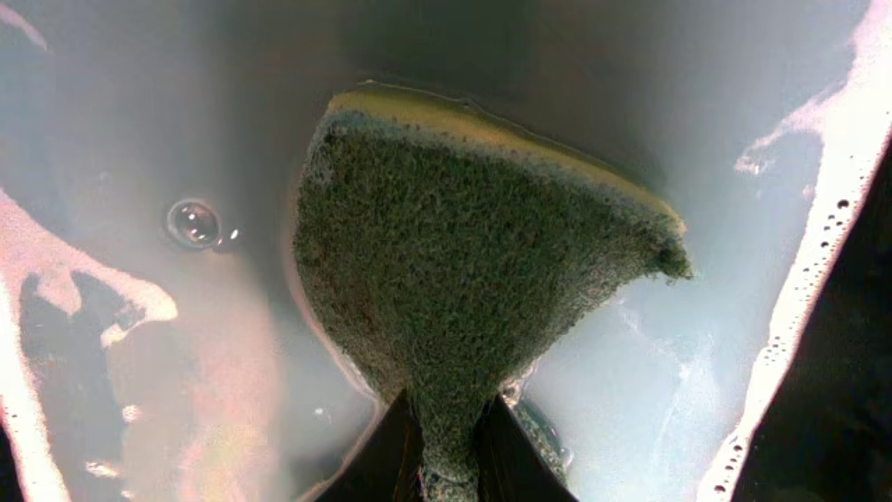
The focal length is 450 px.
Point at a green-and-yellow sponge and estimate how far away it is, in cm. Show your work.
Position in the image: (460, 265)
Opposite edges: (315, 131), (545, 351)
Size in pixels = sqrt((545 - 315)^2 + (351 - 131)^2) = 318 px
Real size ≈ 5.6 cm
Depth = focal length * real size / size in pixels = 450 * 5.6 / 318 = 7.9 cm
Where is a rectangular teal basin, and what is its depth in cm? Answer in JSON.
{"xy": [154, 126], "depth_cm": 7.9}
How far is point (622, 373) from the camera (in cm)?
10.6
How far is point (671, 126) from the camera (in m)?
0.084
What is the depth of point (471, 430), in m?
0.080
